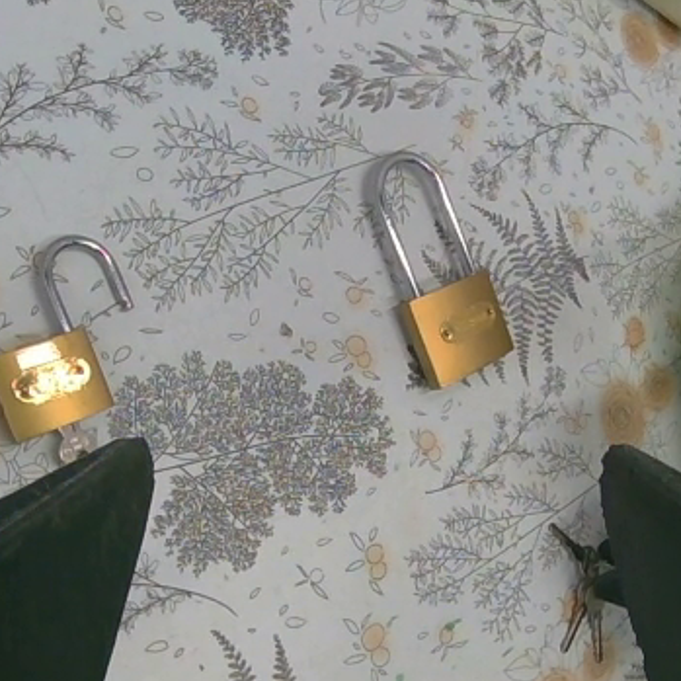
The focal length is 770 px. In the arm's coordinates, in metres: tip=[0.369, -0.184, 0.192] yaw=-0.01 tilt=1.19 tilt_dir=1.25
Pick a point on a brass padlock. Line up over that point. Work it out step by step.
Brass padlock: at (47, 383)
Where the gripper would land: (103, 490)
Gap right in the picture ~ -0.026 m
Gap up in the picture ~ 0.036 m
Picture right, in the arm's axes = (cos(yaw), sin(yaw)) = (cos(-0.01), sin(-0.01)) = (1.000, -0.010)
Picture up, in the arm's axes = (-sin(yaw), cos(yaw)) = (0.010, 1.000)
Move = gap right * picture right + gap up * picture up = -0.026 * (1.000, -0.010) + 0.036 * (0.010, 1.000) = (-0.026, 0.036) m
Goal = tip + move = (0.369, -0.184) + (-0.026, 0.036) = (0.343, -0.148) m
Distance to move = sqrt((-0.026)**2 + 0.036**2) = 0.044 m
Lined up before the move (within 0.02 m)? 0.044 >= 0.02, so no
